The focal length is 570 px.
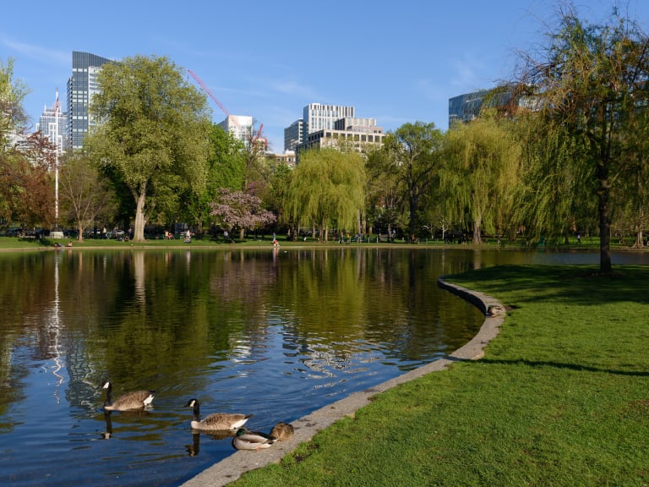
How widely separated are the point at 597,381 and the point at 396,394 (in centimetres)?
329

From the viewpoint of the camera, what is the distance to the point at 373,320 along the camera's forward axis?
1805 centimetres

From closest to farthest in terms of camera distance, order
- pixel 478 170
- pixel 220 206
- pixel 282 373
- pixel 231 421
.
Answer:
pixel 231 421 → pixel 282 373 → pixel 478 170 → pixel 220 206

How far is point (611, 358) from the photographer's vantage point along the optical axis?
1077cm

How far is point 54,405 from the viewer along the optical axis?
9.61 m

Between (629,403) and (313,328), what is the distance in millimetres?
9731

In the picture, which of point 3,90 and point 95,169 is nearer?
point 3,90

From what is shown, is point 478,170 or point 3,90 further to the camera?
point 478,170

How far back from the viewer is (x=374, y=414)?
795 centimetres

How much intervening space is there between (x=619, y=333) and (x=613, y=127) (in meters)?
15.8

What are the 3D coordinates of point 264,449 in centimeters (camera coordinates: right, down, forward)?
(-74, 255, 705)

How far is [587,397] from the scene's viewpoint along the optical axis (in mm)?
8328

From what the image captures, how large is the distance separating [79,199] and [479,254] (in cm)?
5176

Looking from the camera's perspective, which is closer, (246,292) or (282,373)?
(282,373)

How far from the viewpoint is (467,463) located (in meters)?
6.18

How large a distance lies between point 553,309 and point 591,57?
13415mm

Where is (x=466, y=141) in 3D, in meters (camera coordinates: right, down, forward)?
(16.37, -11.78, 65.69)

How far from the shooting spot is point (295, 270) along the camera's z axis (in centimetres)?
3638

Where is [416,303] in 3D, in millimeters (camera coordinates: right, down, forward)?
(3542, 2302, 21938)

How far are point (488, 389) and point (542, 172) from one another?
1973 cm

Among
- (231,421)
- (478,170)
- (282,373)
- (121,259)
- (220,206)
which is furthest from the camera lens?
(220,206)

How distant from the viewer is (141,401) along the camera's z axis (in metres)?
9.26

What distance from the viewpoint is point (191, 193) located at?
76938 mm
